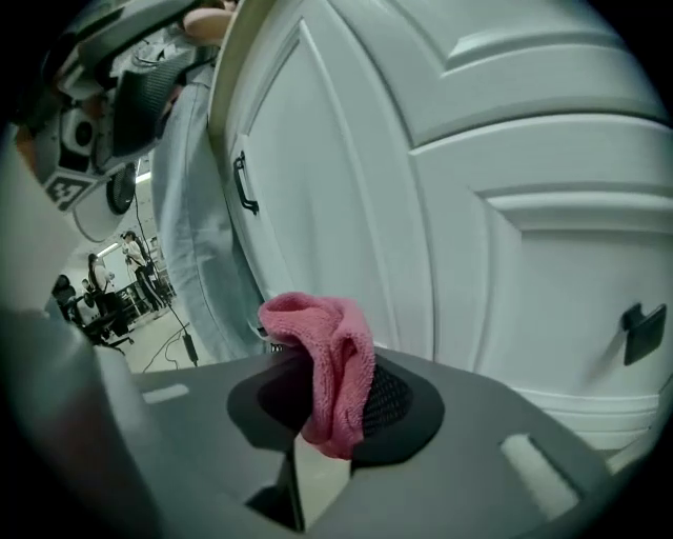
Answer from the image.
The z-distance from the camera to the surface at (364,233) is 144 millimetres.
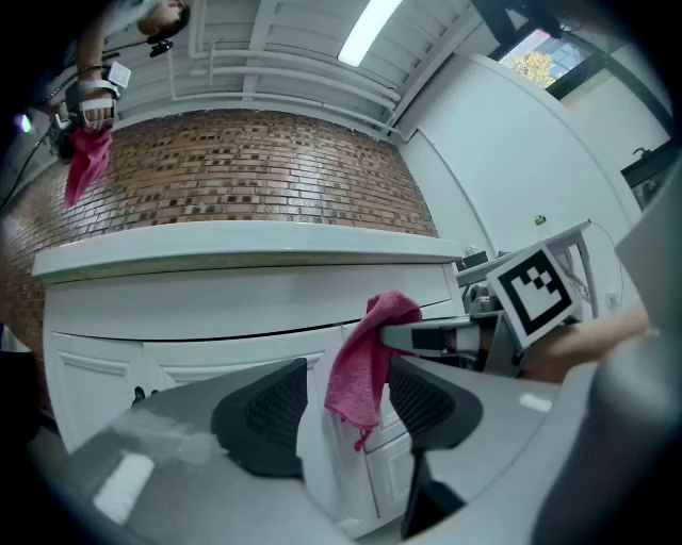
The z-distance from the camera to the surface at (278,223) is 202 millimetres.
